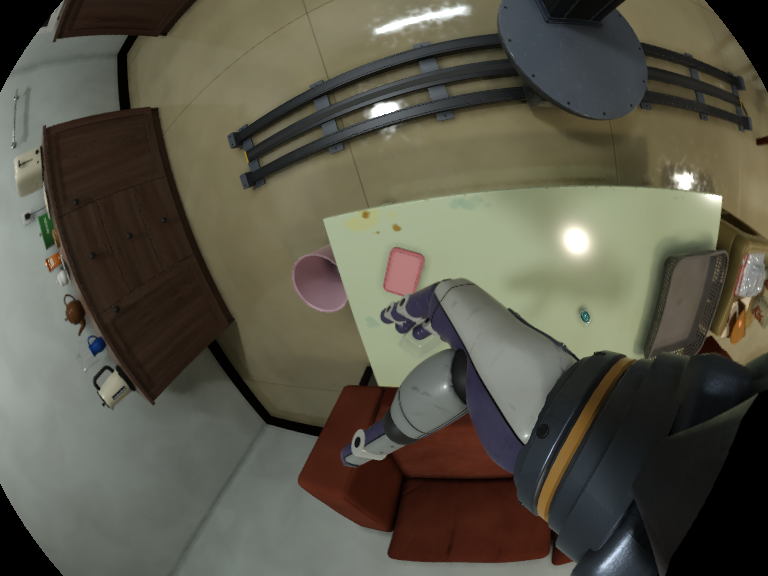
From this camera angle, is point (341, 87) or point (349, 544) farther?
point (349, 544)

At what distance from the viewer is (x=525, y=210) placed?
0.494 meters

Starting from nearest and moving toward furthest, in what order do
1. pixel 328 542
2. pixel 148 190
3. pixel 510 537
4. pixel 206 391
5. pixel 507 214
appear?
1. pixel 507 214
2. pixel 510 537
3. pixel 148 190
4. pixel 328 542
5. pixel 206 391

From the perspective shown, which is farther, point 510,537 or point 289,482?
point 289,482

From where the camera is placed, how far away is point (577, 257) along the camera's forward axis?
1.644ft

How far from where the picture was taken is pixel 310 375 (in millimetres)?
1604

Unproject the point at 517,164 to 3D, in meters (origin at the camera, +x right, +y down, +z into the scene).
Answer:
(0.455, -0.421, 0.736)

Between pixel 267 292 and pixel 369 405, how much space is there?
0.806m

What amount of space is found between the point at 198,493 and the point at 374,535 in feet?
4.671

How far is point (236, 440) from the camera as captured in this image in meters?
1.749

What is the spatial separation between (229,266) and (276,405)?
4.478ft

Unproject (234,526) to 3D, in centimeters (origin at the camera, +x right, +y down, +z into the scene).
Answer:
(-112.4, 179.3, 112.3)

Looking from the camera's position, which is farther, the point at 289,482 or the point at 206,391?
the point at 206,391

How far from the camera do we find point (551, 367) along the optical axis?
2.55 inches

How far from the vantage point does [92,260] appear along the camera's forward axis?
0.663m

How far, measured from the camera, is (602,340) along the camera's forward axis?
0.573m

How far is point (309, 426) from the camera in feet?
6.562

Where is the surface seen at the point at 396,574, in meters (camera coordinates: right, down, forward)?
(0.069, 1.573, 0.794)

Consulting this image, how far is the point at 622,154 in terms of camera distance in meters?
0.568

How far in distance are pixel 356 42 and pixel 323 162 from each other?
1.658ft

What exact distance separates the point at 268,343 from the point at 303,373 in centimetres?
30.7

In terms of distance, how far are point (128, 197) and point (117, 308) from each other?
1.941ft

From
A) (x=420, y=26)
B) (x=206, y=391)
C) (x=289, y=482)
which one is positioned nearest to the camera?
(x=420, y=26)
